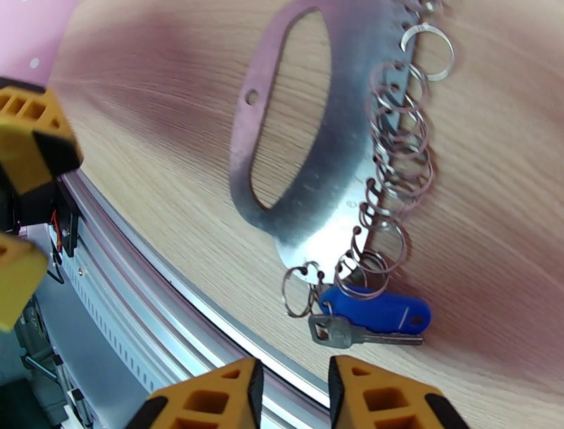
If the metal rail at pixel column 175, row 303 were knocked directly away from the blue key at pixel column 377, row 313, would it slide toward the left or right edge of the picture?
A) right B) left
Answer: B
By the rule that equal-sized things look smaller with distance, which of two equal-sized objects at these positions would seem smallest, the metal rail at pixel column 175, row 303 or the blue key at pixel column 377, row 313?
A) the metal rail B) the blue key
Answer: A
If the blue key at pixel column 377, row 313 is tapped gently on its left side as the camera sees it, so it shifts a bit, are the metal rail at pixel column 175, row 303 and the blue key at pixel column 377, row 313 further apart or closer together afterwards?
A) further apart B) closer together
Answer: A
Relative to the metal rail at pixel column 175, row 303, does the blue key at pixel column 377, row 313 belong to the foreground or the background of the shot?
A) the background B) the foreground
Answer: B
